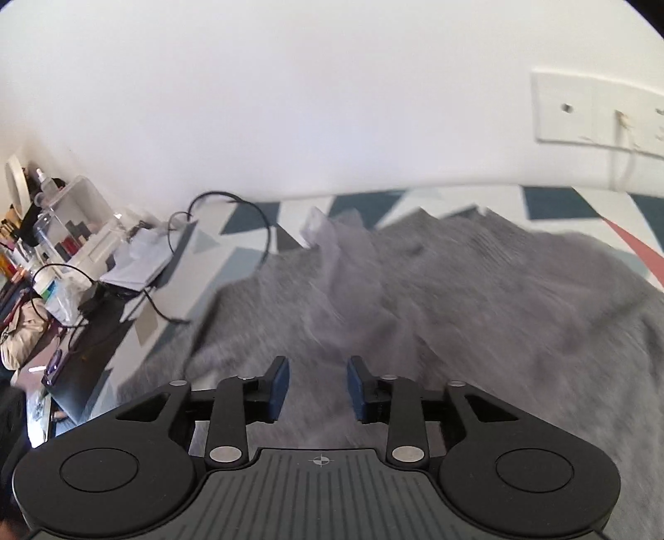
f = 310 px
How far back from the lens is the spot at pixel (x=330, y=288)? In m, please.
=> 0.307 metres
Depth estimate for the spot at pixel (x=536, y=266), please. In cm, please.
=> 23.7 centimetres
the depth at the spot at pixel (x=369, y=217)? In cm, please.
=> 38.7 centimetres
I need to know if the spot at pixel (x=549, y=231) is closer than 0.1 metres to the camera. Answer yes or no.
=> No
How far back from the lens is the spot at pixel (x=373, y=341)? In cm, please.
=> 24.3 centimetres
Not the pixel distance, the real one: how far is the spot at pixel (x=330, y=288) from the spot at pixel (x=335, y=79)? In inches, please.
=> 10.2 inches
